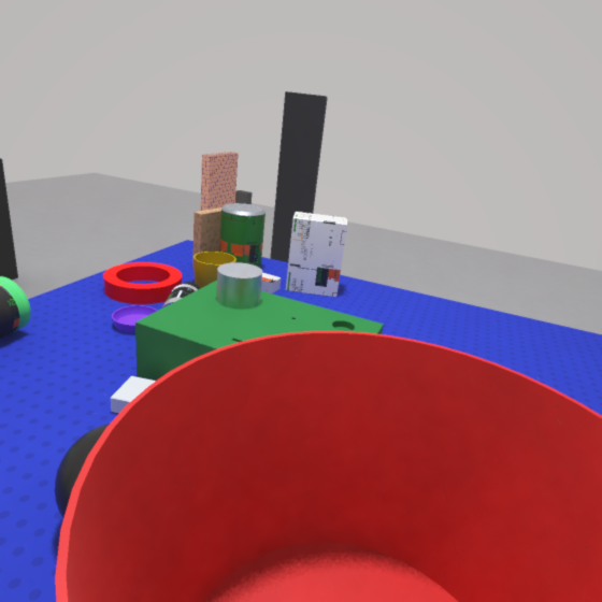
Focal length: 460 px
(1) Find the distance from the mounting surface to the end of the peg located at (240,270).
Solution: 0.04 m
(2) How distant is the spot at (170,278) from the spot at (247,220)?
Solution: 0.16 m
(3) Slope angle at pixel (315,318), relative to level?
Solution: 0 deg
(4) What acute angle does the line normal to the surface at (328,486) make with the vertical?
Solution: 81 deg
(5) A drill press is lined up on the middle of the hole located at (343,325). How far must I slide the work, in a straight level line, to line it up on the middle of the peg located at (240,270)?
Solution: 0.13 m
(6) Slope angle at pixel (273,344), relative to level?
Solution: 88 deg
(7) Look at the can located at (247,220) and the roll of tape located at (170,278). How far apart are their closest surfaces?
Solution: 0.09 m
